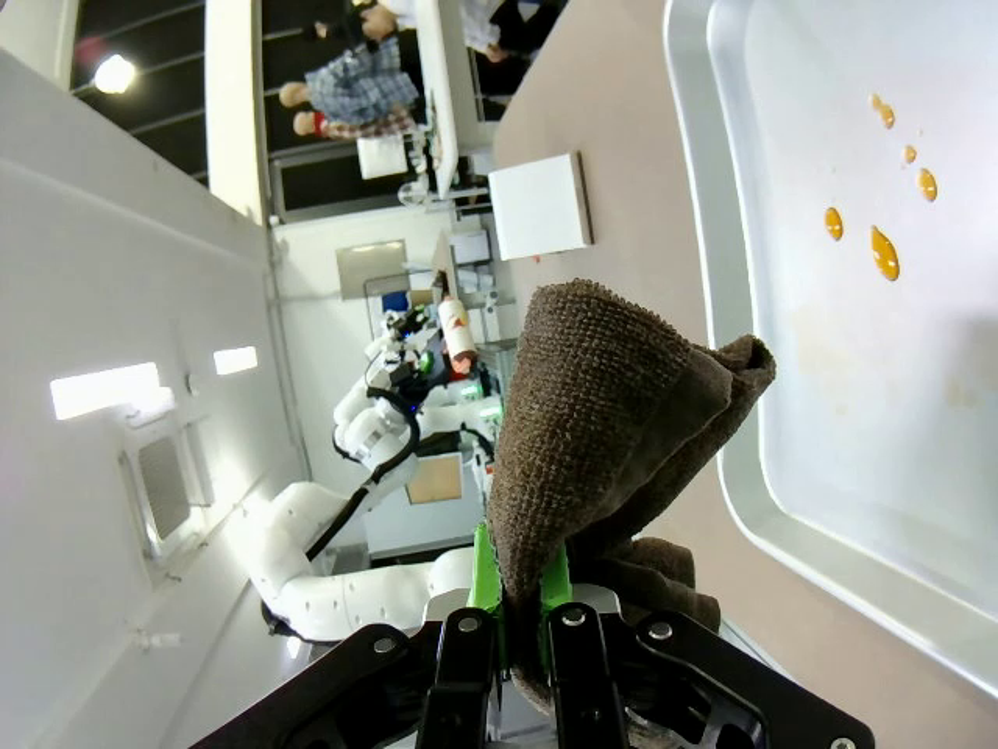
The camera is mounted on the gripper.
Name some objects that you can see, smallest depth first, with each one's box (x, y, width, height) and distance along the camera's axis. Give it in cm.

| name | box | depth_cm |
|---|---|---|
| orange liquid droplet | [918, 169, 19, 32] | 17.9 |
| orange liquid droplet | [870, 226, 30, 55] | 21.5 |
| white tray | [664, 0, 334, 696] | 22.7 |
| orange liquid droplet | [825, 208, 19, 32] | 24.5 |
| white box | [490, 151, 103, 110] | 62.6 |
| white box | [356, 134, 53, 45] | 521.0 |

